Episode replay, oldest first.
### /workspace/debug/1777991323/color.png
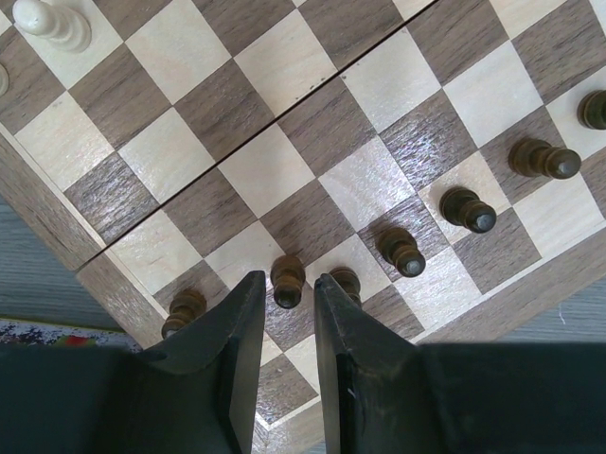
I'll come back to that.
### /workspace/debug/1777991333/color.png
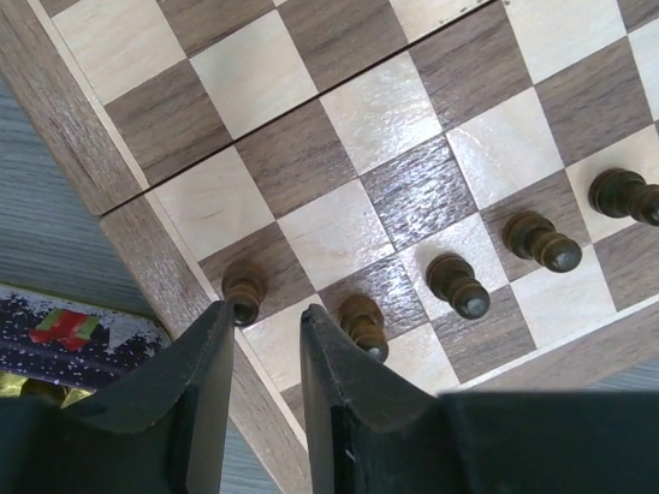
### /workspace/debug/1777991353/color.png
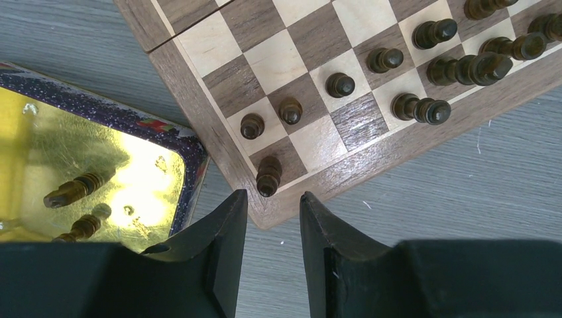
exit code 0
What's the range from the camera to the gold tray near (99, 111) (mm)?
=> 173
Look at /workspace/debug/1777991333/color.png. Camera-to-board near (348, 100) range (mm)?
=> 164
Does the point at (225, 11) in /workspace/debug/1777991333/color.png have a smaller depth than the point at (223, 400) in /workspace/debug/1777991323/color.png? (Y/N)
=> N
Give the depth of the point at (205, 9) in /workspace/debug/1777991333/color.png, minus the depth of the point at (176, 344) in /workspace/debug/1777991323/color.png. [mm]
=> 72
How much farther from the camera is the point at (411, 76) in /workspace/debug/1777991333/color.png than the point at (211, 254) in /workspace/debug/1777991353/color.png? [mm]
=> 93
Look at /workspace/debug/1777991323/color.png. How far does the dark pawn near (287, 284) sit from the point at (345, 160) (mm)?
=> 56
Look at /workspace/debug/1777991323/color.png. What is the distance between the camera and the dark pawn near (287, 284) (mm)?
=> 159
